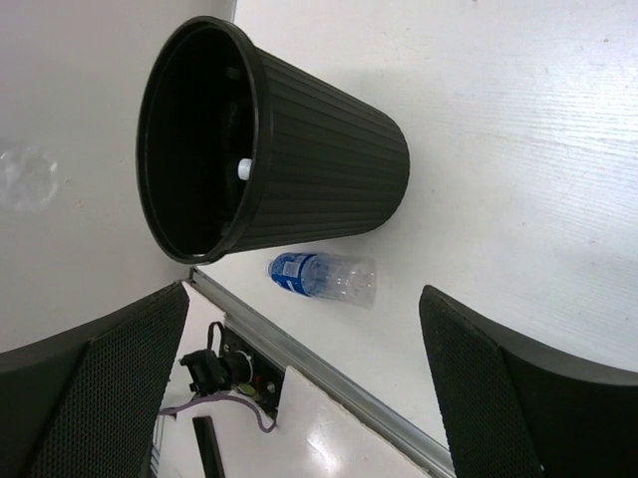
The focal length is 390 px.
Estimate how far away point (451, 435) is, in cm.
11.5
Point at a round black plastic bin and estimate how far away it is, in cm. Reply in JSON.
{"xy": [222, 104], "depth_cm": 47.9}
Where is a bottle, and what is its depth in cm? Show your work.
Position in the image: (326, 276)
Endpoints: (269, 271), (375, 283)
Size in pixels = √((375 − 269)² + (283 − 271)²) = 107 px
True size ≈ 17.0 cm
Distance = focal length × true size / size in pixels = 390 × 17.0 / 107 = 62.0 cm
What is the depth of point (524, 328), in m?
0.424
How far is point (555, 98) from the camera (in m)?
0.395
